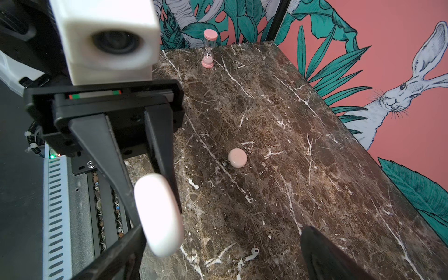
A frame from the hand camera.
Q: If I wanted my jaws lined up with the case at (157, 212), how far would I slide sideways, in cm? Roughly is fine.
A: 4cm to the left, approximately.
